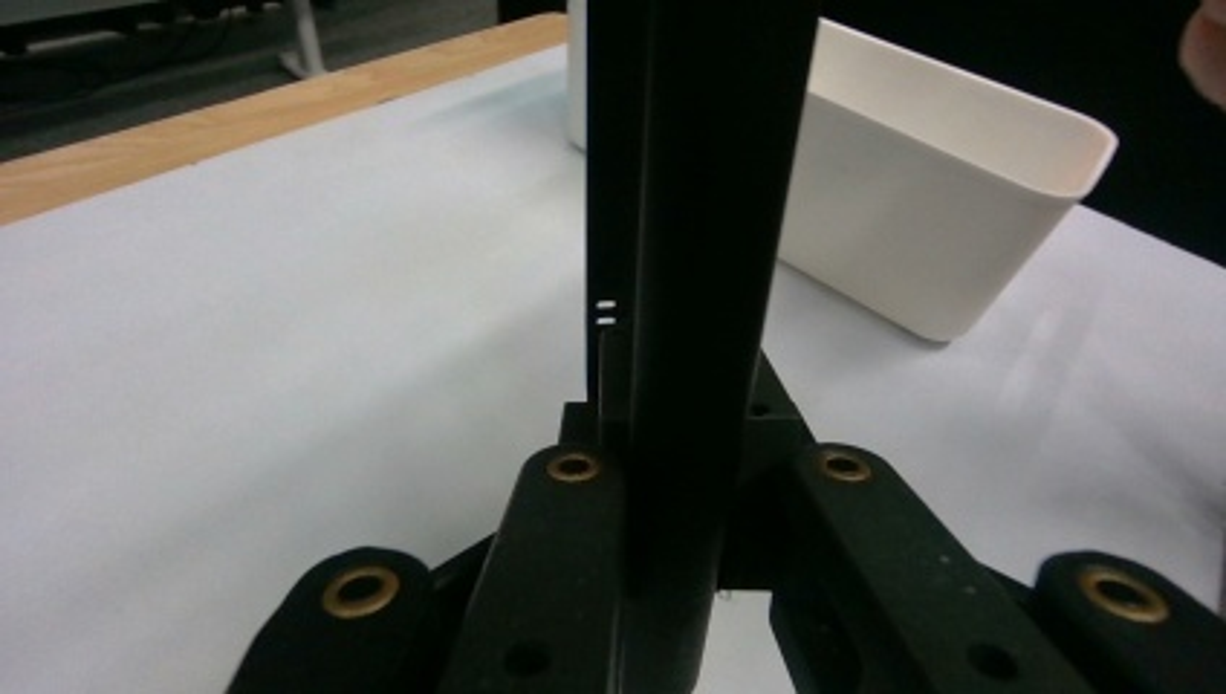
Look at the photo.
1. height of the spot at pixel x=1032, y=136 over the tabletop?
81 mm
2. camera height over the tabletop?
210 mm
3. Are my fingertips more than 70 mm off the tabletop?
Yes
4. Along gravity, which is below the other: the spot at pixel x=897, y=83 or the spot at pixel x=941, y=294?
The spot at pixel x=941, y=294
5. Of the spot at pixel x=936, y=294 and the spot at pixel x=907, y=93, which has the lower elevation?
The spot at pixel x=936, y=294
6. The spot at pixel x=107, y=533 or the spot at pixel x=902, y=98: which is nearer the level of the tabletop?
The spot at pixel x=107, y=533
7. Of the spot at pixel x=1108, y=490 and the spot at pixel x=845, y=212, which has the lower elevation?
The spot at pixel x=1108, y=490
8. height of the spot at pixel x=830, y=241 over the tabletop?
30 mm
